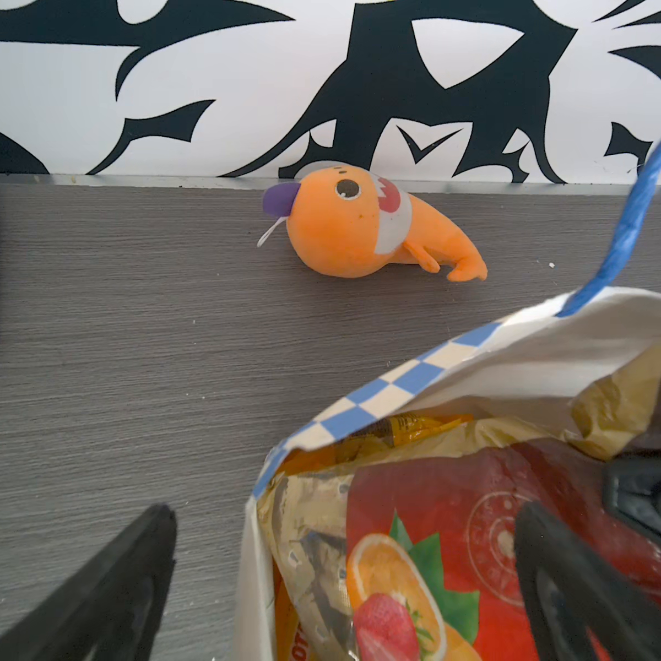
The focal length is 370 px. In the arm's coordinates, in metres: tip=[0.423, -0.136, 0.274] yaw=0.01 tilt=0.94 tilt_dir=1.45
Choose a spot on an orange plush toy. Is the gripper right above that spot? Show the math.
Orange plush toy: pixel (358, 226)
Where the gripper would land: (288, 518)
Error right in the picture ~ 0.045 m
Error up in the picture ~ 0.220 m
Picture right, in the arm's axes = (cos(yaw), sin(yaw)) = (cos(0.01), sin(0.01)) = (1.000, 0.010)
Picture up, in the arm's axes = (-sin(yaw), cos(yaw)) = (-0.010, 1.000)
Move = error right * picture right + error up * picture up = 0.045 * (1.000, 0.010) + 0.220 * (-0.010, 1.000) = (0.043, 0.220) m
New position = tip + move = (0.423, -0.136) + (0.043, 0.220) = (0.466, 0.084) m
Length of the move = sqrt(0.043**2 + 0.220**2) = 0.224 m
Lined up (within 0.02 m)? 0.224 >= 0.02, so no
